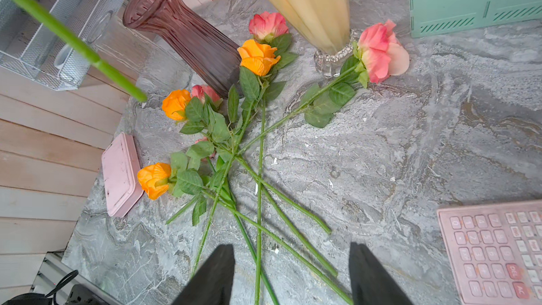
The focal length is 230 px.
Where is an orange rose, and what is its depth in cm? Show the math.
Position in the image: (154, 175)
Edge pixels: (150, 165), (164, 192)
Size in pixels = sqrt((164 - 150)^2 + (192 - 165)^2) = 30 px
Real size: about 5.7 cm
Depth = focal length * real size / size in pixels = 230 * 5.7 / 30 = 43.7 cm
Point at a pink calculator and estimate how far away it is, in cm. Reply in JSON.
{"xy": [540, 255], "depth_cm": 20.2}
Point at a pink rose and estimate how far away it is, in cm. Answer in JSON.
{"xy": [385, 56], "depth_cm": 30.0}
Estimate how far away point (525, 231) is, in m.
0.211
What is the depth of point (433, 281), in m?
0.240
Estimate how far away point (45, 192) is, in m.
0.622
